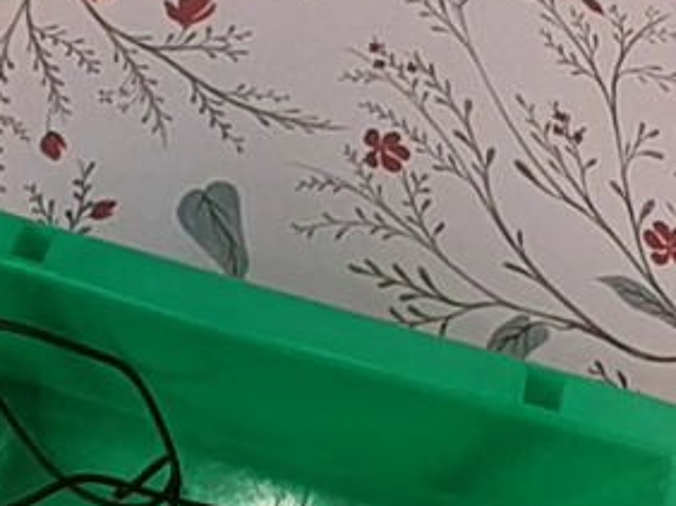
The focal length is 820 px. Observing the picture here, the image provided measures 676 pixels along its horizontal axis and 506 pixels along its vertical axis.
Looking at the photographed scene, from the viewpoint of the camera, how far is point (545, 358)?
0.216m

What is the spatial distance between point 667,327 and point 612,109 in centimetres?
7.5

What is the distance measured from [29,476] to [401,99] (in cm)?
15.2

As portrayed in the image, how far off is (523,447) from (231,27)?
0.168m

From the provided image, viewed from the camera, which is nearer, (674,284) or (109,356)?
(109,356)

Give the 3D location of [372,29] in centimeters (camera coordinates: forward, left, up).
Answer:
(25.8, -1.1, 7.2)

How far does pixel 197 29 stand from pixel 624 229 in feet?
0.477

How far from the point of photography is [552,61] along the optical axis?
0.260 meters

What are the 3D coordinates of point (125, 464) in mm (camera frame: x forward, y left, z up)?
(190, 52, -51)

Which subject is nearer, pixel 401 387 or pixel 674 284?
pixel 401 387

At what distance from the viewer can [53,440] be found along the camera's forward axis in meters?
0.191

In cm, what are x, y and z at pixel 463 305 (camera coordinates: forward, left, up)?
(22.0, -3.4, -1.4)

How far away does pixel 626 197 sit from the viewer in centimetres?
24.1

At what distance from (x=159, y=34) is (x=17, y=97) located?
48 millimetres

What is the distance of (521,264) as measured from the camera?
0.227 meters

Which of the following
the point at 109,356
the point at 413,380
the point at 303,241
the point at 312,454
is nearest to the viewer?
the point at 413,380

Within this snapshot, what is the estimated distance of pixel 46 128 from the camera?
9.14 inches

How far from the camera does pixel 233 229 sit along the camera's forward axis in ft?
0.732

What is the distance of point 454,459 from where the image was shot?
158mm

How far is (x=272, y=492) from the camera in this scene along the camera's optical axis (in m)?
0.190

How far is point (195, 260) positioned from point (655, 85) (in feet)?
0.538

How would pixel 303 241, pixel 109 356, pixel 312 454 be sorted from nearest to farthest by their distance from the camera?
pixel 109 356 < pixel 312 454 < pixel 303 241
